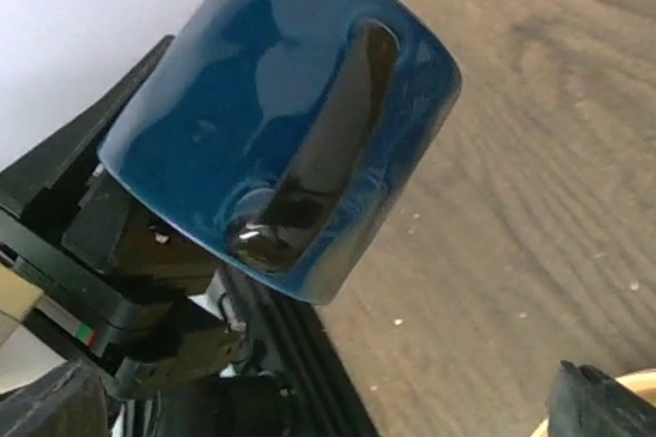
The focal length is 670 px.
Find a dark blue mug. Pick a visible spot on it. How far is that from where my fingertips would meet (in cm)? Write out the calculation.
Where the fingertips would meet: pixel (329, 402), depth ≈ 9.5 cm
Dark blue mug: pixel (274, 137), depth ≈ 17.1 cm
Ahead = object depth − fingertip depth = 17.1 − 9.5 = 7.6 cm
Right of the fingertips ≈ -1.3 cm
Down from the fingertips ≈ -4.1 cm
Total distance = √(ahead² + right² + down²) = √(7.6² + (-1.3)² + (-4.1)²) = 8.7 cm
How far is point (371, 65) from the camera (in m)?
0.18
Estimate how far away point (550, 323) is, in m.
0.39
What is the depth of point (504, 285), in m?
0.42
